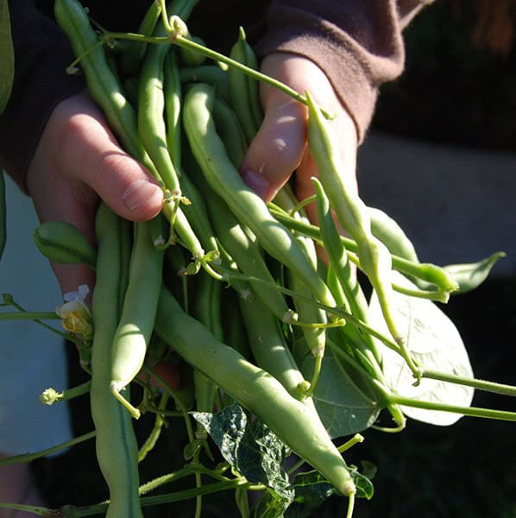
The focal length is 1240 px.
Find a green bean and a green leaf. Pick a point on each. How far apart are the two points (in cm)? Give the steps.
Green bean: pixel (354, 221), depth ≈ 52.4 cm
Green leaf: pixel (426, 351), depth ≈ 57.2 cm
Offset in the image plane ≈ 6.9 cm
Depth offset = 57.2 - 52.4 = 4.8 cm
Straight-line distance = sqrt(offset in the image plane^2 + depth offset^2) = sqrt(6.9^2 + 4.8^2) = 8.4 cm
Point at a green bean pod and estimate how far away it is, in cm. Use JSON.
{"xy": [243, 192], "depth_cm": 54.0}
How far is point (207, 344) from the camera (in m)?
0.508
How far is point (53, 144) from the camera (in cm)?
58.5
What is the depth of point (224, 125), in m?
0.593
